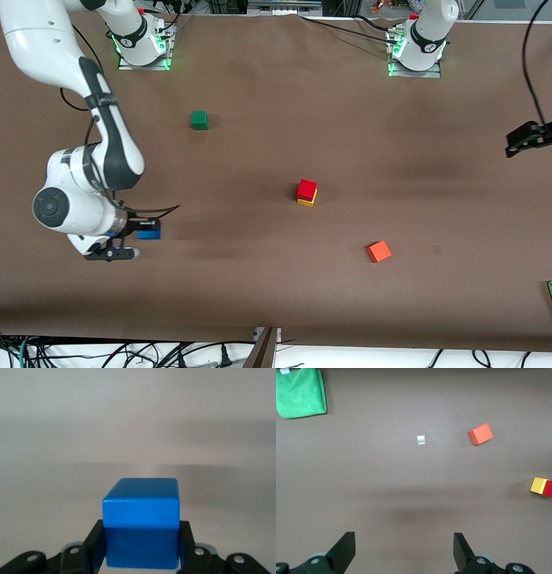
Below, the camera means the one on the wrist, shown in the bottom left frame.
The breadth of the blue block at (140, 523) is about 4.8 cm.
In camera coordinates, the blue block at (140, 523) has a depth of 13.4 cm.
